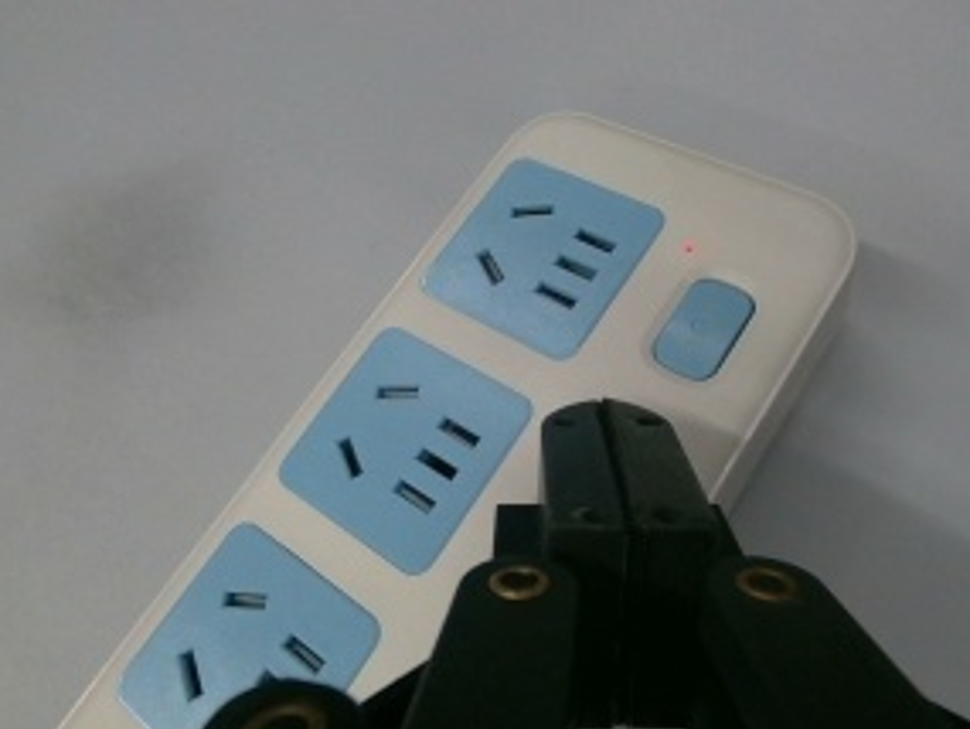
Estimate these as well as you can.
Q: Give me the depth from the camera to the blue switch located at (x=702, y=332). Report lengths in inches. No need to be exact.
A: 5 inches.
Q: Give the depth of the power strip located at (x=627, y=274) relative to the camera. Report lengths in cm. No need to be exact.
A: 13 centimeters.
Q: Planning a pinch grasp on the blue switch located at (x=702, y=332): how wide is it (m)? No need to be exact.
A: 0.01 meters.
